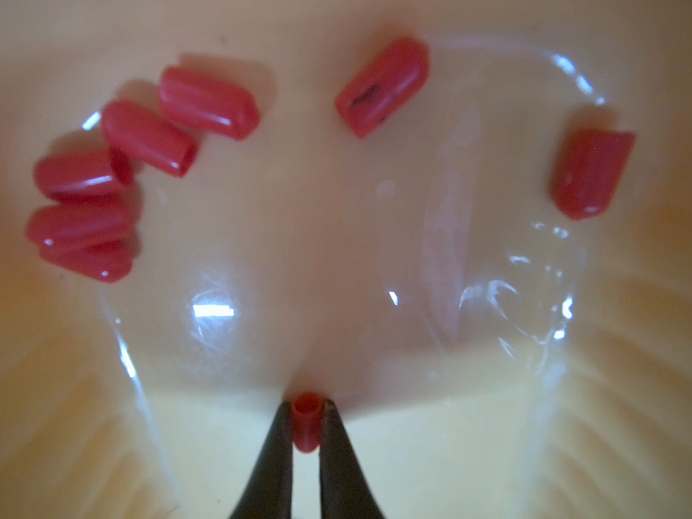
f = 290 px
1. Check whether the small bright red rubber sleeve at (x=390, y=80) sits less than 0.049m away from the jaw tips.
no
